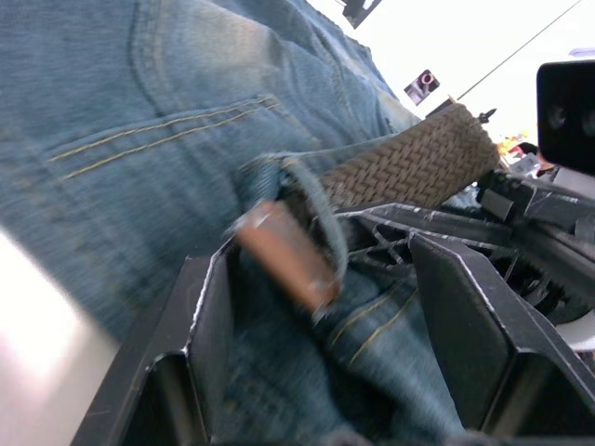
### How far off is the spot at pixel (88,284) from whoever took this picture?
roughly 7.9 cm

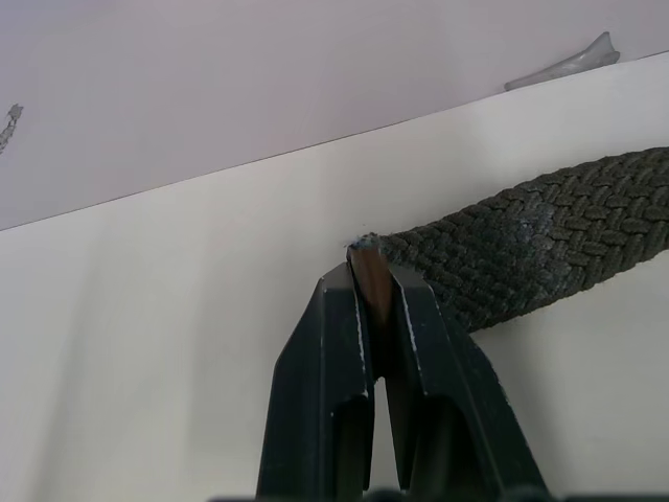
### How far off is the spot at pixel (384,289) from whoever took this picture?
roughly 7.9 cm

